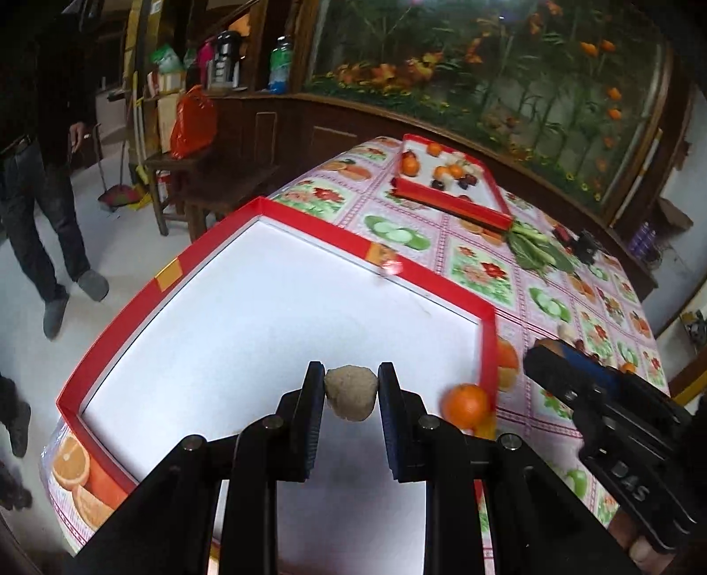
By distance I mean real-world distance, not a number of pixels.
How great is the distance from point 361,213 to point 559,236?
0.478 meters

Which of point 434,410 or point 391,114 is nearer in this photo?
point 434,410

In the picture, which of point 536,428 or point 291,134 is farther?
point 291,134

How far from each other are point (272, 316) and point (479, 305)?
18.5 cm

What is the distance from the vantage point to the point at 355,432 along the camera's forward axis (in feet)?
0.505

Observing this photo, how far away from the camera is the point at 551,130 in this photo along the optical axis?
90.6 cm

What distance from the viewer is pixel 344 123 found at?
1.125m

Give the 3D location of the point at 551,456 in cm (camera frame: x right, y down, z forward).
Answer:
(18.2, 15.0, 16.4)

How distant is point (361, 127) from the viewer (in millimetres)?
1121

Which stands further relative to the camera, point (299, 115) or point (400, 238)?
point (299, 115)

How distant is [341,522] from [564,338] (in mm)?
311

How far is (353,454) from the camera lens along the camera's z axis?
14.4 centimetres

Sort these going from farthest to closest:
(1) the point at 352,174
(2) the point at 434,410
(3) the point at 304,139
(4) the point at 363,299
(3) the point at 304,139, (1) the point at 352,174, (4) the point at 363,299, (2) the point at 434,410

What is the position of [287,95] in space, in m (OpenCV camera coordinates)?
(-0.308, -0.916, 1.043)

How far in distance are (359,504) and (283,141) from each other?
1.460 meters

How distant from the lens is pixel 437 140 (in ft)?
3.461

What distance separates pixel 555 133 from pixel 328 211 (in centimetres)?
135.4

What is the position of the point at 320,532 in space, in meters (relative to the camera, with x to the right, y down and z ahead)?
(-0.018, 0.136, 0.107)

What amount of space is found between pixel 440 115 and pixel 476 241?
1026mm

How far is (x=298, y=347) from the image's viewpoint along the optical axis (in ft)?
0.613

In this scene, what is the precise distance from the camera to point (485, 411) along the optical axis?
0.157 metres

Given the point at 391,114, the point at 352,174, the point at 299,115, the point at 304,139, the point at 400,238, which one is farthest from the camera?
the point at 304,139

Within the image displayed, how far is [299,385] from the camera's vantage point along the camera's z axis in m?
0.167
